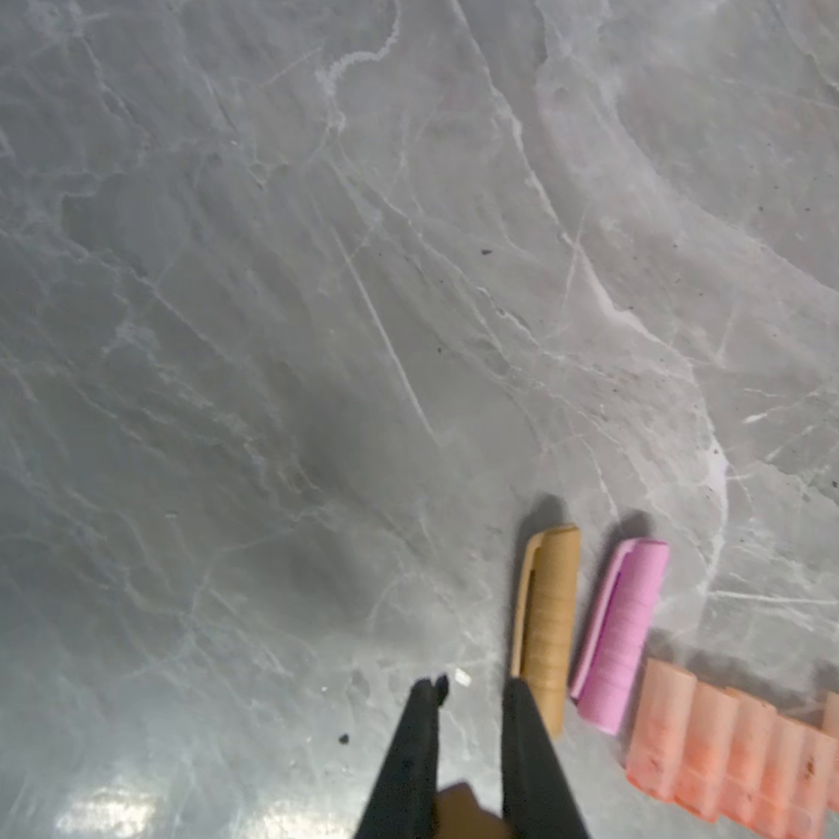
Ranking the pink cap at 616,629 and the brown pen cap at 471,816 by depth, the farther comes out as the pink cap.
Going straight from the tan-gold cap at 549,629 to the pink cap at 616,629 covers one inch.
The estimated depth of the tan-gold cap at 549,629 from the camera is six inches.
